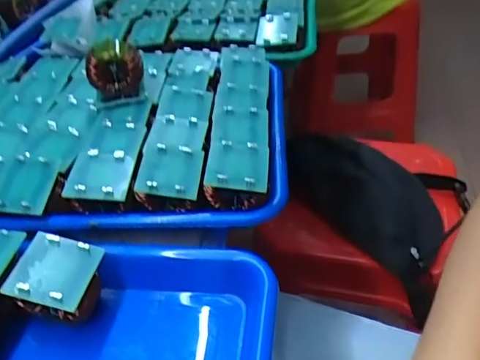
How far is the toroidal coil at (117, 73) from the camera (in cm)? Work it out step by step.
Endpoints: (114, 38), (114, 100)
Real size ≈ 5.5 cm
Size in pixels = 100 − 38 = 62 px
Focal length ≈ 490 px
Depth = focal length × real size / size in pixels = 490 × 5.5 / 62 = 43.5 cm
